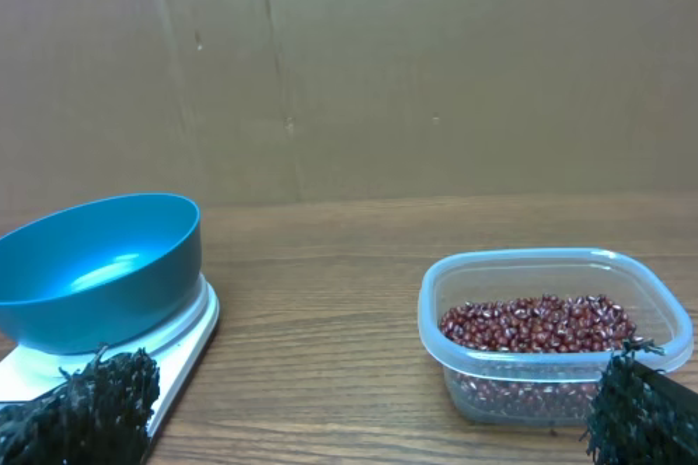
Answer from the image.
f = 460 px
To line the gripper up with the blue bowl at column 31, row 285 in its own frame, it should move 29.4cm left and 14.2cm down.
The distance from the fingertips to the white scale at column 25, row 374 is 37.0cm.
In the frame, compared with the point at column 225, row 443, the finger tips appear higher.
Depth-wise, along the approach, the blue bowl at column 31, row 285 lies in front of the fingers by 24.3cm.
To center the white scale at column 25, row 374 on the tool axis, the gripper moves 26.7cm left and 18.0cm down.
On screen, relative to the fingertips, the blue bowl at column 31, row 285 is higher.
